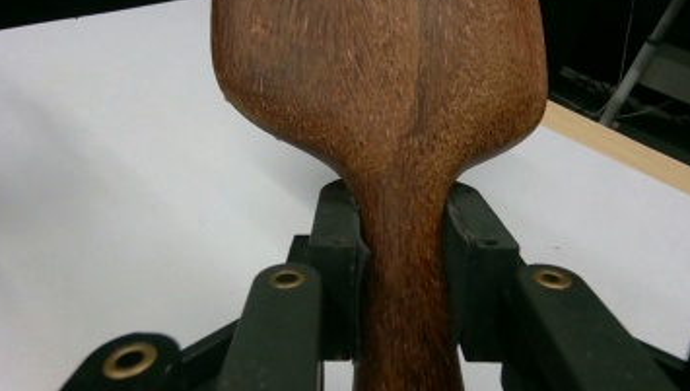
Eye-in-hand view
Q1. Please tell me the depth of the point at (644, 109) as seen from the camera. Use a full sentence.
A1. The point at (644, 109) is at a depth of 63.9 in.

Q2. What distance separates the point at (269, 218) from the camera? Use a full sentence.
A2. Measured from the camera, the point at (269, 218) is 10.8 in away.

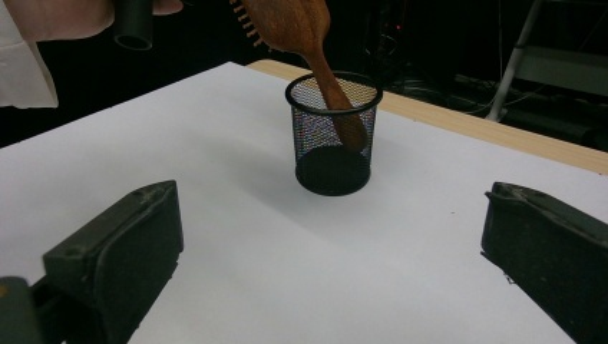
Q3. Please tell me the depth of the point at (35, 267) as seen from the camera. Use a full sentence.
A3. The point at (35, 267) is at a depth of 10.5 in.

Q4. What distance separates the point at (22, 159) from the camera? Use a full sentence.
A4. Measured from the camera, the point at (22, 159) is 15.4 in away.

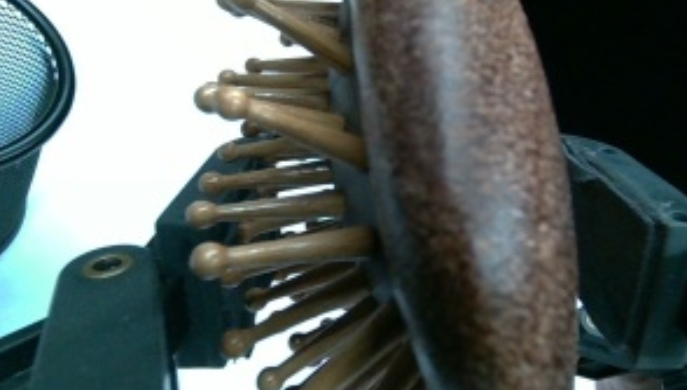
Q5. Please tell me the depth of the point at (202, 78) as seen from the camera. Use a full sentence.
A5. The point at (202, 78) is at a depth of 13.8 in.

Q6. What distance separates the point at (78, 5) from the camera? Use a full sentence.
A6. Measured from the camera, the point at (78, 5) is 12.7 in away.

